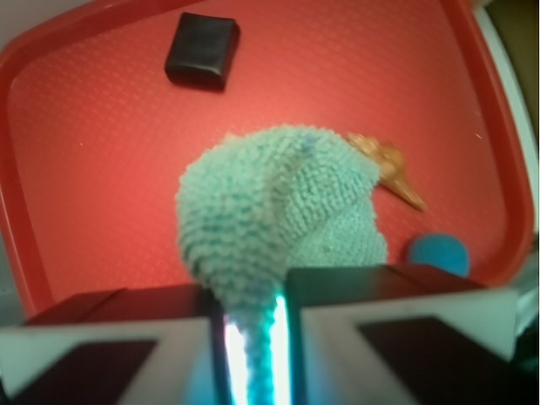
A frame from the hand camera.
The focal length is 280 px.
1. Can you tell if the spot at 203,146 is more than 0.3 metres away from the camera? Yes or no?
no
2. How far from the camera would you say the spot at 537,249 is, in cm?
21.5
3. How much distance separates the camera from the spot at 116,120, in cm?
20.9
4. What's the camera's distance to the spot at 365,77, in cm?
21.0
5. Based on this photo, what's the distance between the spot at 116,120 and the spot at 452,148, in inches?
10.4
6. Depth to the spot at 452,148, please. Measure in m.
0.213
